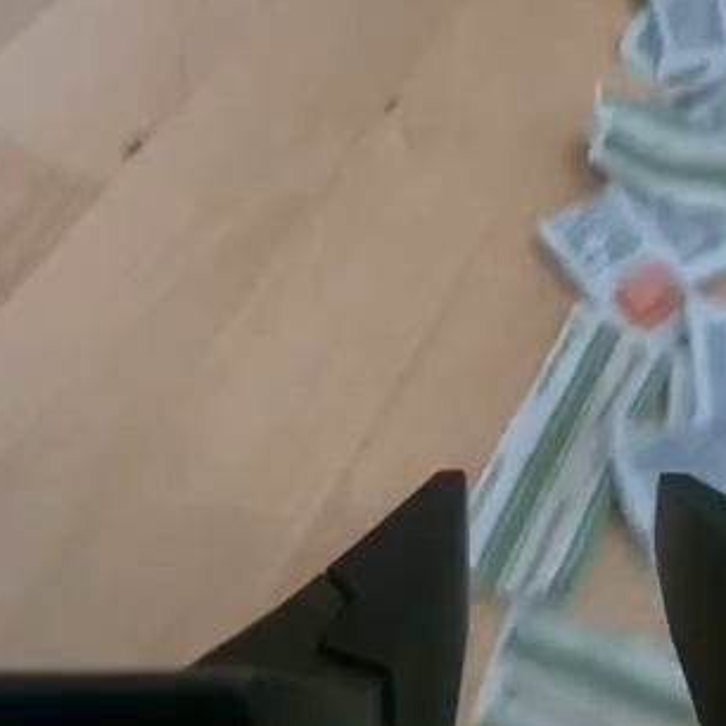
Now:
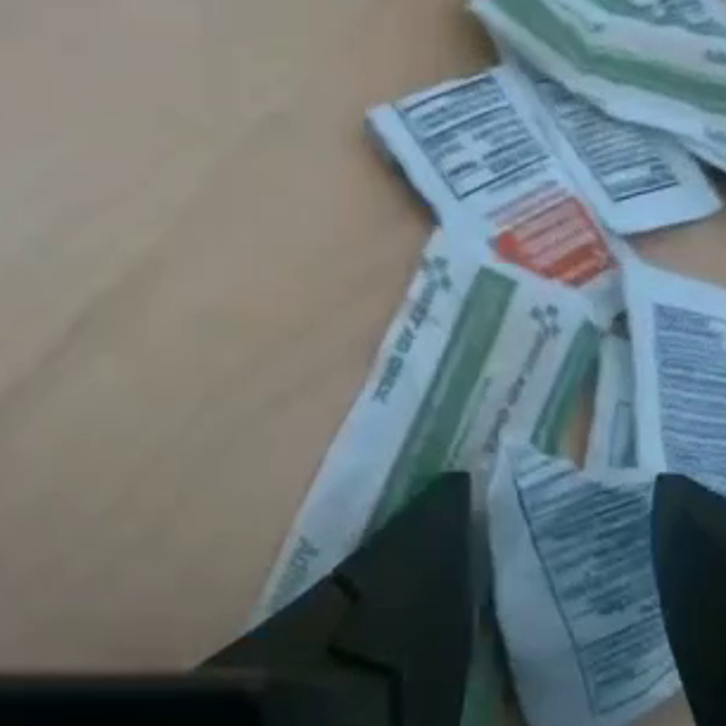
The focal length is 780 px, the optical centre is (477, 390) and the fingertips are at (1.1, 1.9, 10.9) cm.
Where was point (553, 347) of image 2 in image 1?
[645, 360]
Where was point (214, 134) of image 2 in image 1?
[457, 255]
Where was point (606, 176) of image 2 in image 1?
[678, 244]
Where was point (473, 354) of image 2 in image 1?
[593, 369]
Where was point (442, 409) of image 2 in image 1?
[579, 401]
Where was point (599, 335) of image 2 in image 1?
[672, 352]
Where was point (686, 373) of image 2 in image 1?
out of view
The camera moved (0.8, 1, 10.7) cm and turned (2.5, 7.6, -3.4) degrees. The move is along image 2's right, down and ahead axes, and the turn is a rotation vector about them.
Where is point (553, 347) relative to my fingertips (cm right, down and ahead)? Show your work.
Same point in image 1: (645, 360)
Lens distortion: small
Without the rotation = (645, 360) rotated by (-2.5, -7.6, 3.4) degrees = (540, 401)
Parallax in y = 401 - 347 = 54 px
Pixels from centre = 401 - 390 = 11 px
Depth = (focal length · move down - pixels from centre · move ahead) / parallax = (780 · 1 - 11 · 10.7) / 54 = (780 - 117.7) / 54 = 662.3 / 54 = 12.3 cm
Right of the camera = (x - centre x) · depth / focal length = (553 - 477) · 12.3 / 780 = 1.2 cm
Down from the camera = (y - centre y) · depth / focal length = (347 - 390) · 12.3 / 780 = -0.7 cm
From the fingertips = (right, down, depth) - fingertips = (1.2, -0.7, 12.3) - (1.1, 1.9, 10.9) = (0.1, -2.6, 1.4) cm
Would the fingertips close on that exact spot? no
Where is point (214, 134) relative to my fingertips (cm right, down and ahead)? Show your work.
Same point in image 1: (457, 255)
Lens distortion: small
Without the rotation = (457, 255) rotated by (-2.5, -7.6, 3.4) degrees = (360, 284)
Parallax in y = 284 - 134 = 150 px
Pixels from centre = 284 - 390 = -106 px
Depth = (focal length · move down - pixels from centre · move ahead) / parallax = (780 · 1 - (-106) · 10.7) / 150 = (780 - (-1134.2)) / 150 = 1914.2 / 150 = 12.8 cm
Right of the camera = (x - centre x) · depth / focal length = (214 - 477) · 12.8 / 780 = -4.3 cm
Down from the camera = (y - centre y) · depth / focal length = (134 - 390) · 12.8 / 780 = -4.2 cm
From the fingertips = (right, down, depth) - fingertips = (-4.3, -4.2, 12.8) - (1.1, 1.9, 10.9) = (-5.4, -6.1, 1.9) cm
Would the fingertips close on that exact spot? no
